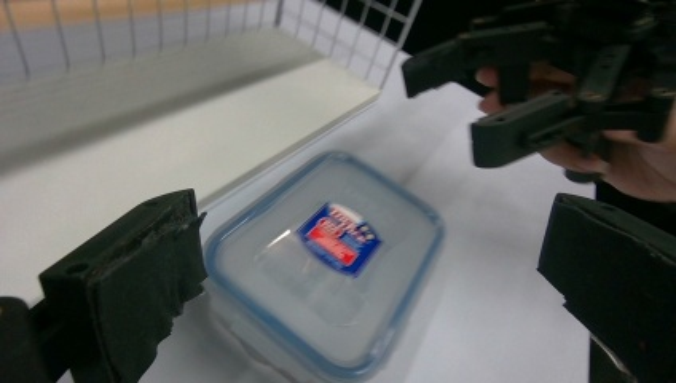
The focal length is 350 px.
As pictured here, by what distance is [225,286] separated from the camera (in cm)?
14.0

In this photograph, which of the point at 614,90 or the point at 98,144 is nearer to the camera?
the point at 614,90

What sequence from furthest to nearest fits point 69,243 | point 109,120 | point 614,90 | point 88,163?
point 109,120 > point 88,163 > point 69,243 > point 614,90

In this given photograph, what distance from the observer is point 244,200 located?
0.238m

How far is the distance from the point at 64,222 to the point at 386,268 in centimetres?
16.5

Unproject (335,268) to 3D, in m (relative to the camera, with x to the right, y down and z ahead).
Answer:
(0.000, 0.036, 0.159)

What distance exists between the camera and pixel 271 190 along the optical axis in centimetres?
18.8

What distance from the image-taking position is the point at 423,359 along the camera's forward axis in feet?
0.641

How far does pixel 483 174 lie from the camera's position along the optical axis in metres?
0.352

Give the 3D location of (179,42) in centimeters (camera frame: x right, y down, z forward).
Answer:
(-14.9, -14.1, 32.6)

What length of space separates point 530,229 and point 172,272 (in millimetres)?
317

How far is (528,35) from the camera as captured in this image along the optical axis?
0.632 ft

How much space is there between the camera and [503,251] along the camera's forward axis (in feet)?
0.919

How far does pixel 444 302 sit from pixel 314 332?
12.0 centimetres

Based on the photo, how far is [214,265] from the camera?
0.145 metres

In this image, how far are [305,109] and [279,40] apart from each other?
13.1cm

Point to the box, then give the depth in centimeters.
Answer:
[324,256], 16.2 centimeters

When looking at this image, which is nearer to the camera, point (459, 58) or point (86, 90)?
point (459, 58)
